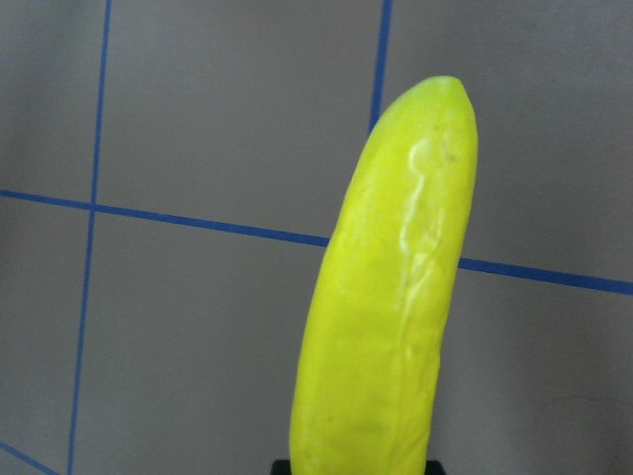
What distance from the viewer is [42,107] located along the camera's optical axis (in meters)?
0.680

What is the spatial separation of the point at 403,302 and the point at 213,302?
44.5cm

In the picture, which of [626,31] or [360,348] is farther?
[626,31]

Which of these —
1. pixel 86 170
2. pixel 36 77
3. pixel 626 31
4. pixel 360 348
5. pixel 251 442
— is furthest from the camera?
pixel 36 77

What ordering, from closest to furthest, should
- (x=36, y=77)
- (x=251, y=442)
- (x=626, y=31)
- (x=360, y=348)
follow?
(x=360, y=348) < (x=626, y=31) < (x=251, y=442) < (x=36, y=77)

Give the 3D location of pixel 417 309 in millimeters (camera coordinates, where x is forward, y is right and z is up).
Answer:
(122, 27, -20)

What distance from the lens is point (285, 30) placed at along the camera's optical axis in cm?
49.7

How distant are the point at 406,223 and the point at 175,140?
494mm

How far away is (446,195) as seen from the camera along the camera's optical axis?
5.13 inches

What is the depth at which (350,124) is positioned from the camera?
18.23 inches

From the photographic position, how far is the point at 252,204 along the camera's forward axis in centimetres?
51.4

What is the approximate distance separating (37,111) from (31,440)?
0.499 m

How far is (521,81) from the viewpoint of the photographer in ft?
1.290

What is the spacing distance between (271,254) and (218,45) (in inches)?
10.10

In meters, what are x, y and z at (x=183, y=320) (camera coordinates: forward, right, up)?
(0.557, -0.163, -0.103)

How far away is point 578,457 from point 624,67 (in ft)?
1.043

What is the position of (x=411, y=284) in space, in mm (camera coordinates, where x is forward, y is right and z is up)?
(123, 26, -13)

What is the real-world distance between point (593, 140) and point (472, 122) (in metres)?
0.290

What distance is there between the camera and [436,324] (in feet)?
0.412

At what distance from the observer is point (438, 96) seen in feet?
0.466

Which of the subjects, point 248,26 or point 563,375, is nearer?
point 563,375

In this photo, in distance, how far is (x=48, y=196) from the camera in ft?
2.202

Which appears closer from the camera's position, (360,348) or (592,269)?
(360,348)
